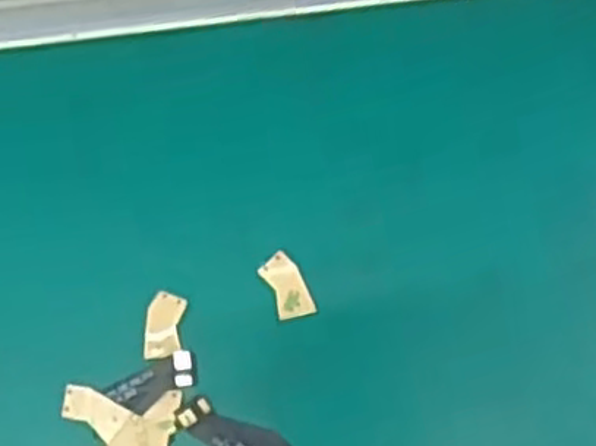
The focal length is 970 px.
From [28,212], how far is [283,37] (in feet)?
0.33

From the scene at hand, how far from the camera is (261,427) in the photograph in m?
0.29

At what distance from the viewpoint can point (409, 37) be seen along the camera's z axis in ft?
1.08

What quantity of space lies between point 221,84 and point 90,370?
0.10 m

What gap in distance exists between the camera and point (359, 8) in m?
0.33

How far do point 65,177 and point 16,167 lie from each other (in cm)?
1.6

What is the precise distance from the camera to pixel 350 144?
0.32 metres

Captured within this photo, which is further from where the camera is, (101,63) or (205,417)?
(101,63)

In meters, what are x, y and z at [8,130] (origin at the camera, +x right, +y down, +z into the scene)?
(-0.093, -0.030, 0.315)

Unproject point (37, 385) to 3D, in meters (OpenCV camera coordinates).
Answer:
(-0.079, 0.049, 0.294)

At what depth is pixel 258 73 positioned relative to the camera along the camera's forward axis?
1.065ft

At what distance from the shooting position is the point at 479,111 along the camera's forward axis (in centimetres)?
32.5

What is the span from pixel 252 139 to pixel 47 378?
100 mm

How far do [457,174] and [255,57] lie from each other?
0.08m

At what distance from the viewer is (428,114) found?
0.33 meters

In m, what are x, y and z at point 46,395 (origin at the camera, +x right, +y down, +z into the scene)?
(-0.076, 0.052, 0.292)

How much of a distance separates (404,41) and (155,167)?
0.09 meters

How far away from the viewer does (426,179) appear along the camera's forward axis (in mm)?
319

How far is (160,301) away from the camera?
0.985 ft

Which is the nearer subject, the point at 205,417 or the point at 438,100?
the point at 205,417
